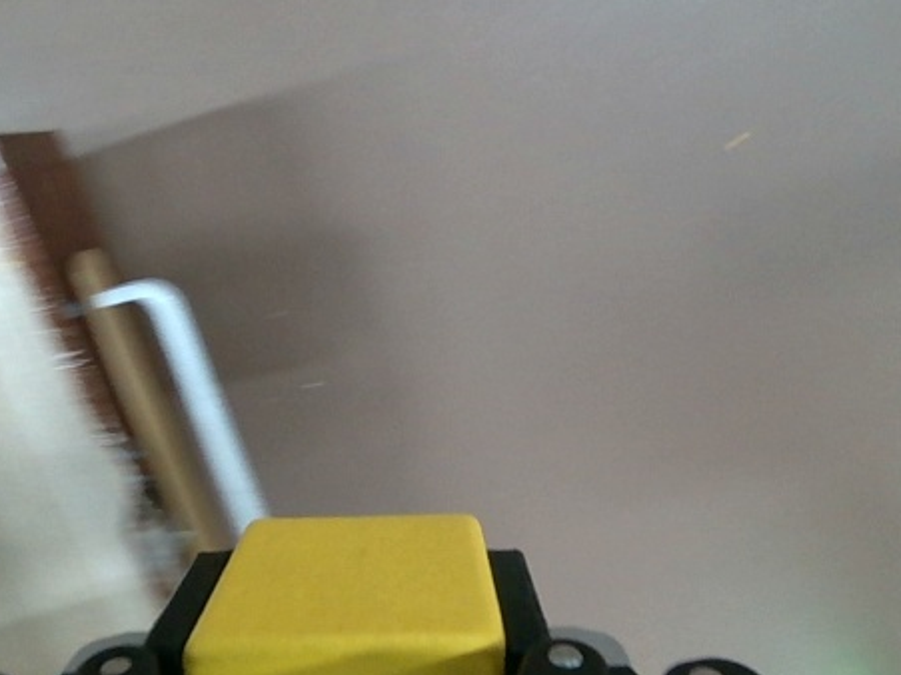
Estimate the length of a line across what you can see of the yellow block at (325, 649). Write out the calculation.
Actual size ≈ 4.7 cm
Edges: (186, 649), (502, 649)
Size in the image = 502 - 186 = 316 px
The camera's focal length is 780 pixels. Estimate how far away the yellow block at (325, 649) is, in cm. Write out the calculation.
Distance from the camera = focal length × actual size / size in the image = 780 × 4.7 / 316 = 11.6 cm
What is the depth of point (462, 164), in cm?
47.9
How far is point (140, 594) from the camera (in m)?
0.541
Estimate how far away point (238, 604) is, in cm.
12.5
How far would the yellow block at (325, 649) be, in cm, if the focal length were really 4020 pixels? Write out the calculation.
Distance from the camera = focal length × actual size / size in the image = 4020 × 4.7 / 316 = 59.8 cm
